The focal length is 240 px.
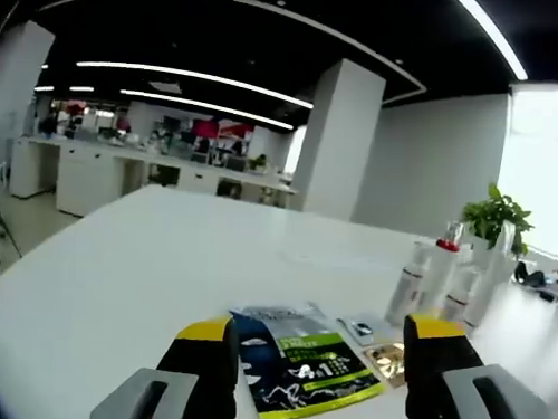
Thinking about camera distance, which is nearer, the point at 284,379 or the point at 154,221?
the point at 284,379

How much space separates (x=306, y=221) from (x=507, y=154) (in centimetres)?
242.9

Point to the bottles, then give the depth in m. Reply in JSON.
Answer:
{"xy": [439, 281], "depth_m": 0.298}

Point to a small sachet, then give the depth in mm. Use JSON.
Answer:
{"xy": [386, 360], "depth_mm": 206}

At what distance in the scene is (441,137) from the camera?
2.406 meters

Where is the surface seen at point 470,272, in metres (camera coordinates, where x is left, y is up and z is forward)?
(-0.214, -0.073, 0.197)

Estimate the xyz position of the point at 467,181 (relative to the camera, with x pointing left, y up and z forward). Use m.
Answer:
(-2.069, 0.322, 2.011)

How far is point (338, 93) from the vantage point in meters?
2.672

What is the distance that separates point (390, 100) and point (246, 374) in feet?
12.810

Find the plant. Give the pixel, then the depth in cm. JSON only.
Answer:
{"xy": [491, 217], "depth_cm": 68.7}

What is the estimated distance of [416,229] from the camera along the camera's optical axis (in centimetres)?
261.3

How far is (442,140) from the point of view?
2.391m

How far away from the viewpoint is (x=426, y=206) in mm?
2523

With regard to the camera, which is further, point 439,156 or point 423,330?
point 439,156

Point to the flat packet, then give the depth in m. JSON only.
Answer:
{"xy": [299, 362], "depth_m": 0.197}

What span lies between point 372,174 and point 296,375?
3.813 m

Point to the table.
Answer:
(115, 275)

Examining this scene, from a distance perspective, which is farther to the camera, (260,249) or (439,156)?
(439,156)

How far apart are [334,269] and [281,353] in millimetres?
285

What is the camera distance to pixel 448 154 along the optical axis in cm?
229.5

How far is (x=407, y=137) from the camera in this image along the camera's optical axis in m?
2.976

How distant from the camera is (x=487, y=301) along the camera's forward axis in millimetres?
214
